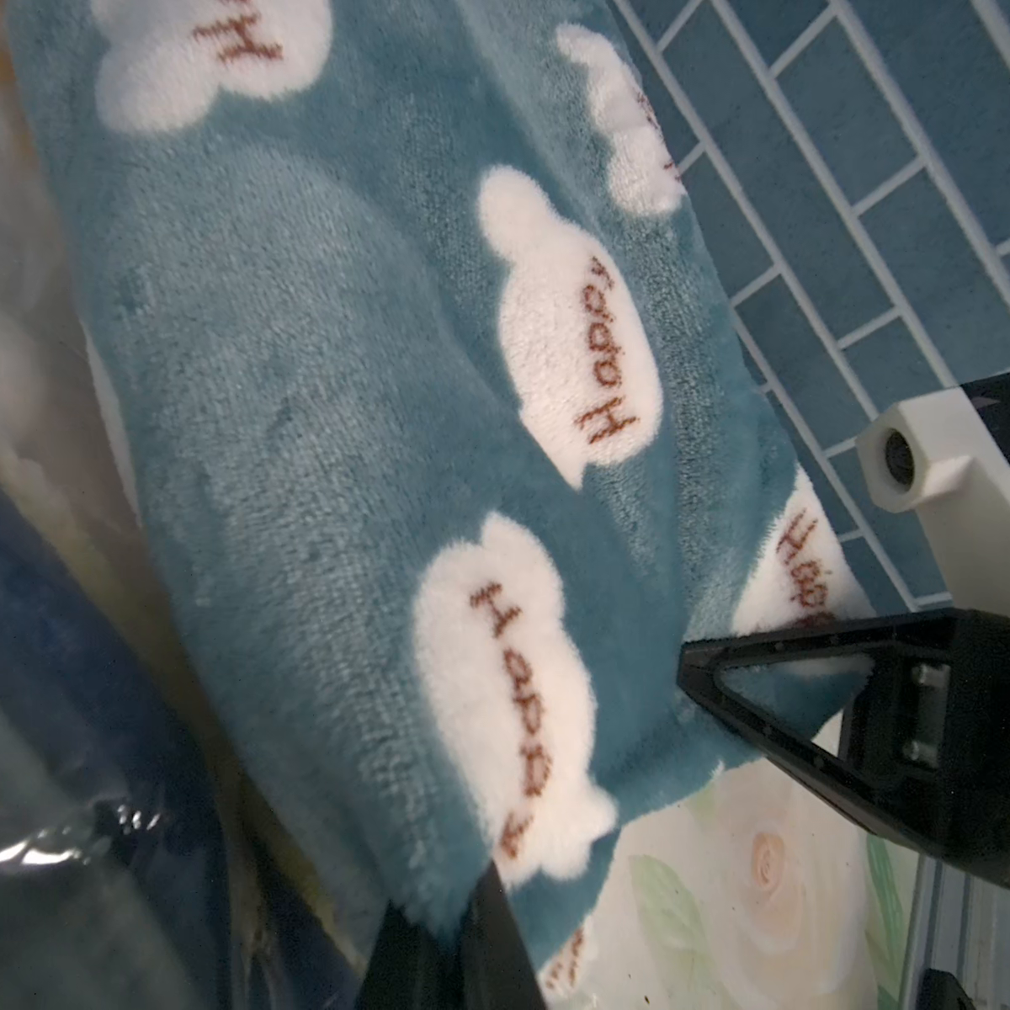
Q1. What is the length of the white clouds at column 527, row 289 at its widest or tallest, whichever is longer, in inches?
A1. It comes to about 3.3 in.

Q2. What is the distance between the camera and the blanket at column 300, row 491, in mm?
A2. Depth: 93 mm.

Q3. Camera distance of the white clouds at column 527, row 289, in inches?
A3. It's 6.1 in away.

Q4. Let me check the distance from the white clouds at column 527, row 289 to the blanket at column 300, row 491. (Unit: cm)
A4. 9.5 cm

